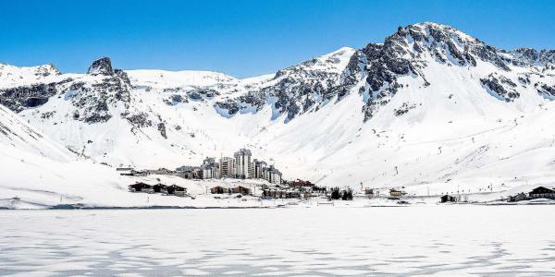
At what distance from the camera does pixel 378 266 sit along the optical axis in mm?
24703

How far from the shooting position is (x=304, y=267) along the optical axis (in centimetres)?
2461

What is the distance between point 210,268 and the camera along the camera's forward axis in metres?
24.0

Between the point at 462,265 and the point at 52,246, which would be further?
the point at 52,246

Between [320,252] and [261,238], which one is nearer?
[320,252]

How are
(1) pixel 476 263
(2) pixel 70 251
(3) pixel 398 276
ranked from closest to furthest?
(3) pixel 398 276, (1) pixel 476 263, (2) pixel 70 251

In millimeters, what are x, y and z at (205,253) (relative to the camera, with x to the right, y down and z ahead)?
(-4034, 6480, 30297)

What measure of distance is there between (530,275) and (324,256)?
1105cm

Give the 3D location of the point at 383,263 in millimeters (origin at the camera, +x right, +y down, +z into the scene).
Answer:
(5069, 5998, 25766)

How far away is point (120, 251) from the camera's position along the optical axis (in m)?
30.8

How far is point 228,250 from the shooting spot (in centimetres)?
3225

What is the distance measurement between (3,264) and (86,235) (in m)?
19.8

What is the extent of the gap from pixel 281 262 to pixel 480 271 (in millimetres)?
9122

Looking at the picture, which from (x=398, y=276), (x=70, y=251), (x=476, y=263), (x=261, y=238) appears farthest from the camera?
(x=261, y=238)

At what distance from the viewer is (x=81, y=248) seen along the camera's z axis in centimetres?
3212

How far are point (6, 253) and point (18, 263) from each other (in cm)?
464

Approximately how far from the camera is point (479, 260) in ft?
87.3

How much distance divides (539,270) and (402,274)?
6016 mm

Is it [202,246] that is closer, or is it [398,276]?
[398,276]

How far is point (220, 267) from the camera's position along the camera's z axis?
24359mm

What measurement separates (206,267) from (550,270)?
14670 mm

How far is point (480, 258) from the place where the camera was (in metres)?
27.8

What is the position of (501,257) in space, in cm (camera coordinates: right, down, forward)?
(1164, 617, 2794)
